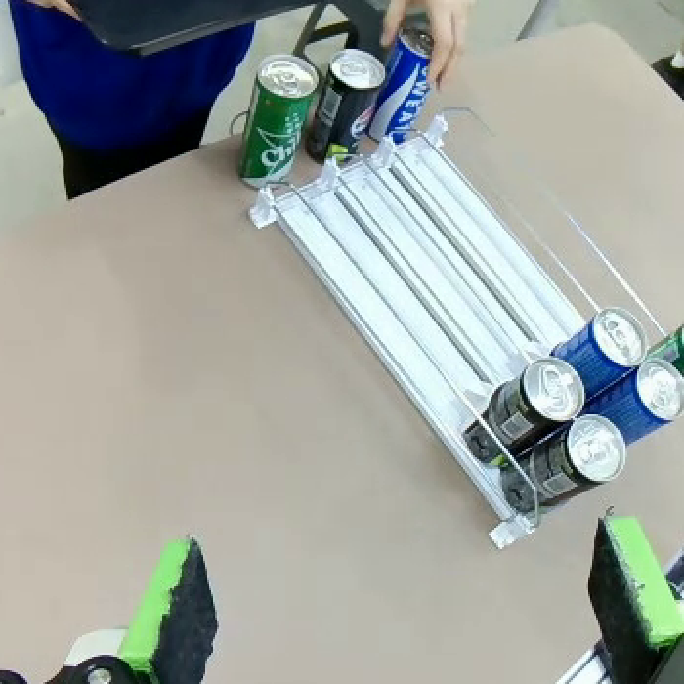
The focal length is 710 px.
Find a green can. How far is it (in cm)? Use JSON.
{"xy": [284, 86], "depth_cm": 56.2}
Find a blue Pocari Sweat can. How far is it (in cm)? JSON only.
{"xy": [641, 403], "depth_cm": 51.2}
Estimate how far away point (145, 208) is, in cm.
62.6
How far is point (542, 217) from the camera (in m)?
0.756
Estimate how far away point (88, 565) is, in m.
0.490
